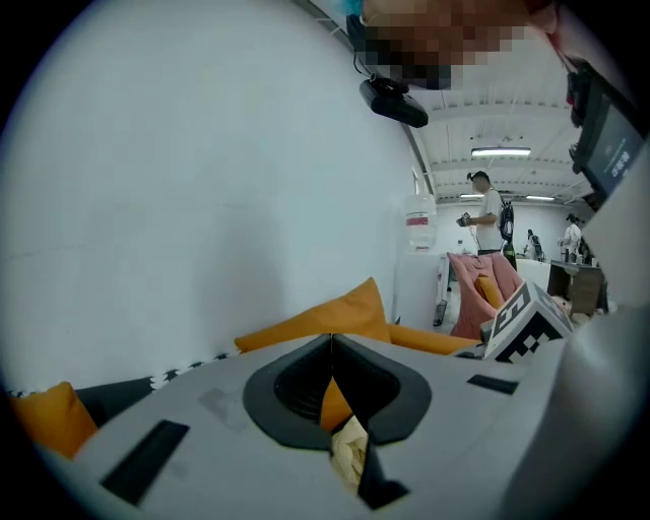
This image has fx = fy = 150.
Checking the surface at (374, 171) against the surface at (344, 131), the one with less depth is the surface at (344, 131).
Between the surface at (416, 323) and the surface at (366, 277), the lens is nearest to the surface at (366, 277).
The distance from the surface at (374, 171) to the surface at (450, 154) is 3.090 m.
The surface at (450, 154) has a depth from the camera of 2.307 m.
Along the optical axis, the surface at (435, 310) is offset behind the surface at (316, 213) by 0.497 m.
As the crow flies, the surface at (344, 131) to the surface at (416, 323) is 1.493 m.
